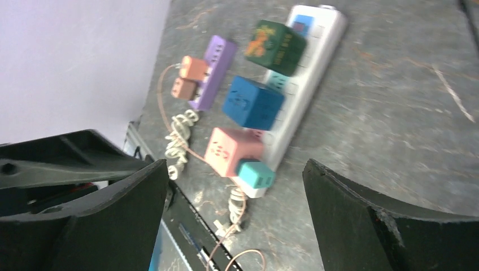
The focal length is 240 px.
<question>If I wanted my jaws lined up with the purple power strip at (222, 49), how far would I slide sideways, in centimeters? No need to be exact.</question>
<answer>The horizontal offset in the image from the tool tip to the purple power strip at (222, 49) is 3 centimeters to the left.</answer>
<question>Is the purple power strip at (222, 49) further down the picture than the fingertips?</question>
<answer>No.</answer>
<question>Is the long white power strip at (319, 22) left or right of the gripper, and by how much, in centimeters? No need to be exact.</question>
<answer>The TCP must translate sideways to align with the long white power strip at (319, 22), by 11 centimeters to the right.</answer>
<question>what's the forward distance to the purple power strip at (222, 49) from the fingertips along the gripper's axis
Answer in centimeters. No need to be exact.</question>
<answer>Along where the gripper points, the separation between its tips and the purple power strip at (222, 49) is 36 centimeters.</answer>
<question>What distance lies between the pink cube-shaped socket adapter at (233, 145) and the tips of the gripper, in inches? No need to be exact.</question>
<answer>The pink cube-shaped socket adapter at (233, 145) is located 8 inches from the end effector's fingertips.</answer>
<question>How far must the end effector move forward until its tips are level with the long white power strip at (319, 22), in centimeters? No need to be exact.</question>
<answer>The along-axis distance from the fingertips to the long white power strip at (319, 22) works out to 24 centimeters.</answer>
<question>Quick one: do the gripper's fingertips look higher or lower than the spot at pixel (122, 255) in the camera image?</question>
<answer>The gripper's fingertips are higher in the camera image.</answer>
